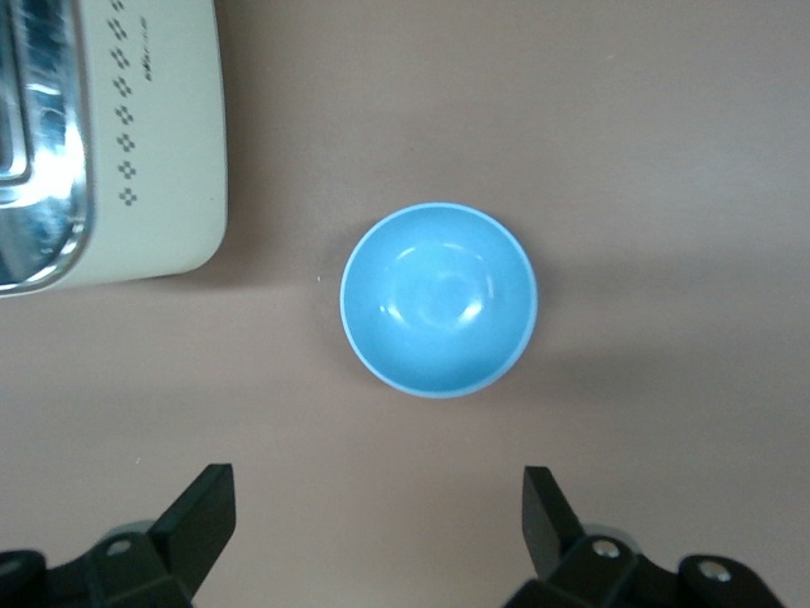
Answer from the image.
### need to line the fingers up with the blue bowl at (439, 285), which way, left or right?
right

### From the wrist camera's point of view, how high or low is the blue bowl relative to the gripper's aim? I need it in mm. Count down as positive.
-62

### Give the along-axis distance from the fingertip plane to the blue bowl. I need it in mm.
216

